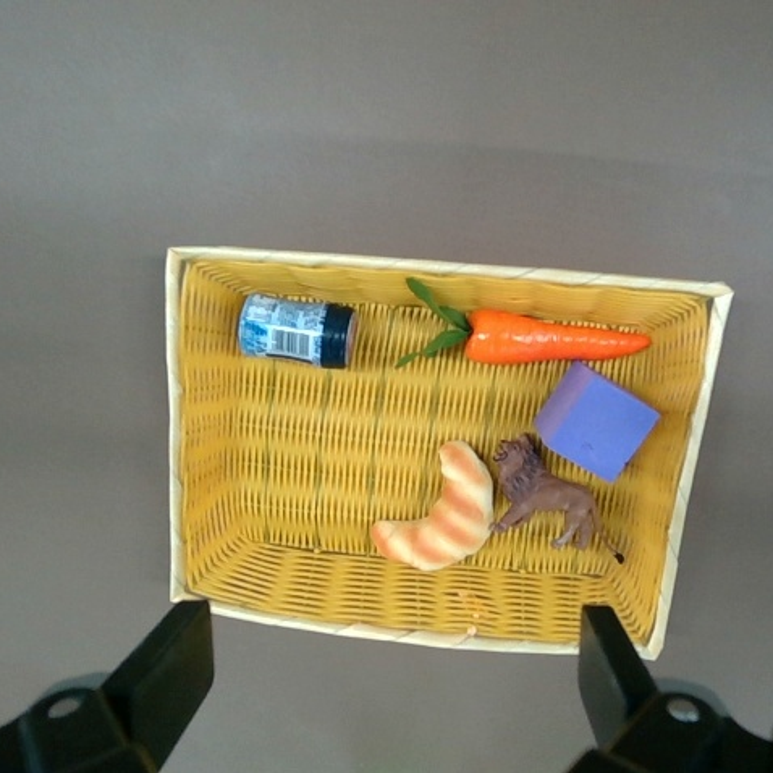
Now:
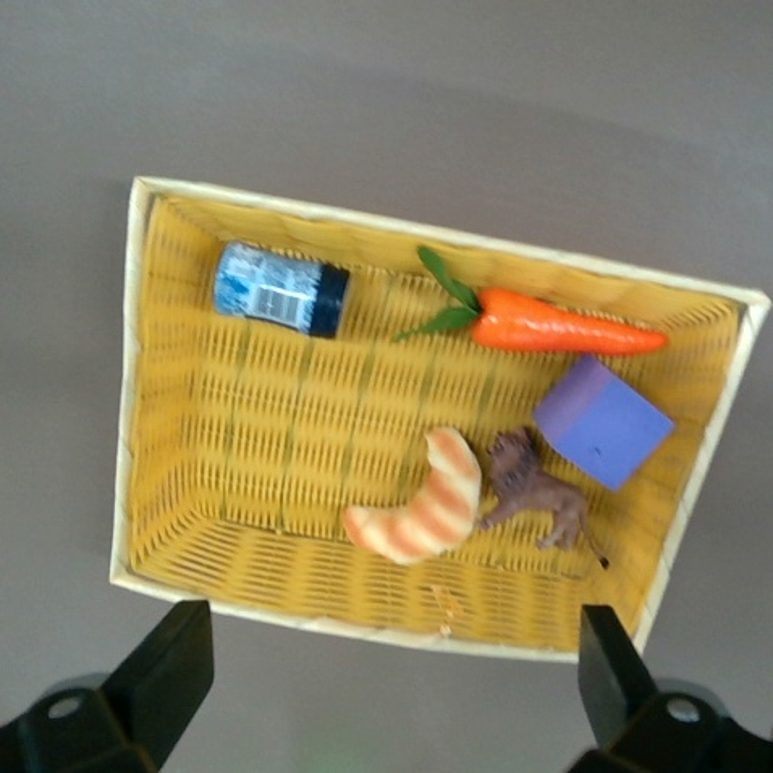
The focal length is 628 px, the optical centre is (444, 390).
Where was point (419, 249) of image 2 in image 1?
[407, 281]
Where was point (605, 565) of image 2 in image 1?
[621, 561]
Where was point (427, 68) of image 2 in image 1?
[404, 130]
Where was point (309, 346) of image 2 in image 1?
[327, 378]
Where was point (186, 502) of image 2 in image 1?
[234, 528]
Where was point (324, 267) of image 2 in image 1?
[329, 306]
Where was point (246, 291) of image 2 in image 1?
[264, 333]
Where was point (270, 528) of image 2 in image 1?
[309, 547]
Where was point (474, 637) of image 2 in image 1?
[499, 636]
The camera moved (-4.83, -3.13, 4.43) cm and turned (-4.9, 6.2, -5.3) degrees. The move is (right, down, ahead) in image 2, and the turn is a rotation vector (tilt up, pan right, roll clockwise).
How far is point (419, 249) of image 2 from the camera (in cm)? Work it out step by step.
Same point in image 1: (407, 281)
Lens distortion: small
Without the rotation = (407, 281) rotated by (4.9, -6.2, 5.3) degrees = (350, 217)
Parallax in x = 350 - 419 = -69 px
Pixels from centre = 350 - 444 = -94 px
Depth = (focal length × move right - pixels from centre × move ahead) / parallax = (628 × (-4.83) - (-94) × 4.43) / (-69) = (-3033.24 - (-416.42)) / (-69) = -2616.82 / (-69) = 37.9 cm
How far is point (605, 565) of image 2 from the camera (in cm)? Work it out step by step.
Same point in image 1: (621, 561)
Lens distortion: small
Without the rotation = (621, 561) rotated by (4.9, -6.2, 5.3) degrees = (534, 513)
Parallax in x = 534 - 605 = -71 px
Pixels from centre = 534 - 444 = 90 px
Depth = (focal length × move right - pixels from centre × move ahead) / parallax = (628 × (-4.83) - 90 × 4.43) / (-71) = (-3033.24 - 398.7) / (-71) = -3431.94 / (-71) = 48.3 cm
